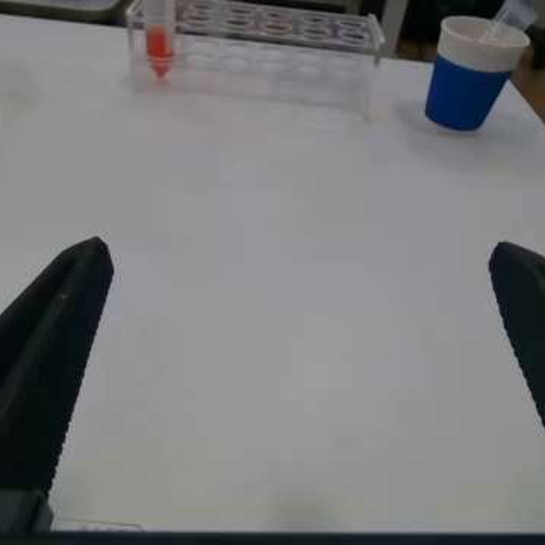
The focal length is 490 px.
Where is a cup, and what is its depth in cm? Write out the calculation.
Location: (474, 59)
Edges: (435, 67), (504, 81)
Apparent size = √((504 − 435)² + (81 − 67)²) = 70 px
Physical size ≈ 6.3 cm
Depth = focal length × physical size ÷ apparent size = 490 × 6.3 ÷ 70 = 44.1 cm
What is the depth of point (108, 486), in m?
0.219
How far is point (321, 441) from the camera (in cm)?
24.4
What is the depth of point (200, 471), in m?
0.228
